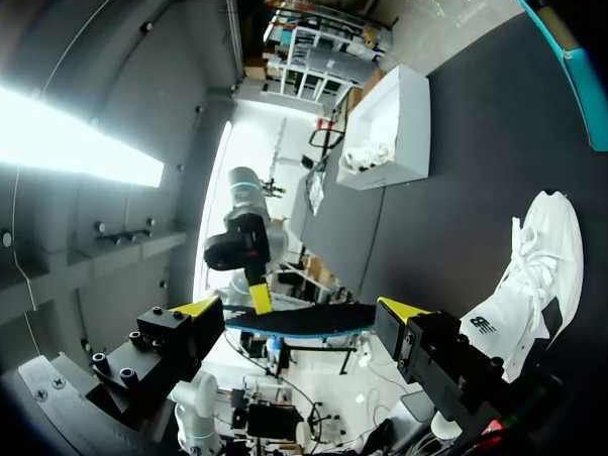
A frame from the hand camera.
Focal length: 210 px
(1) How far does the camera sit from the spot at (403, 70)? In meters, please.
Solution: 0.382 meters
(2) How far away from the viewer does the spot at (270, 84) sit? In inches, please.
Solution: 172.2 inches
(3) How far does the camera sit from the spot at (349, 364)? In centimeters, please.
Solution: 185.1 centimeters
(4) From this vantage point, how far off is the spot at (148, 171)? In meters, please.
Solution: 1.772 meters
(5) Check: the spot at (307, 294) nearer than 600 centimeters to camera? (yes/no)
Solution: yes
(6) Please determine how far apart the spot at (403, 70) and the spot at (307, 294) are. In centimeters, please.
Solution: 242.6 centimeters
